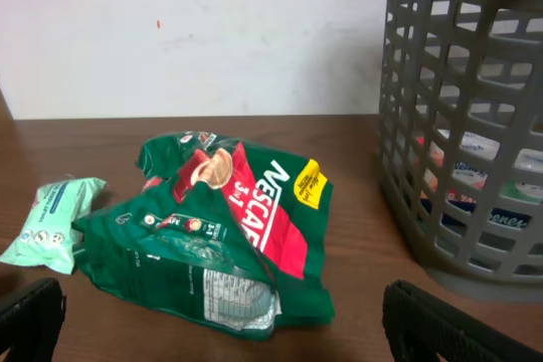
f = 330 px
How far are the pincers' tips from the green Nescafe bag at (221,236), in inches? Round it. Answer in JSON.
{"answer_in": 6}
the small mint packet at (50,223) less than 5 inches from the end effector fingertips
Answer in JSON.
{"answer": false}
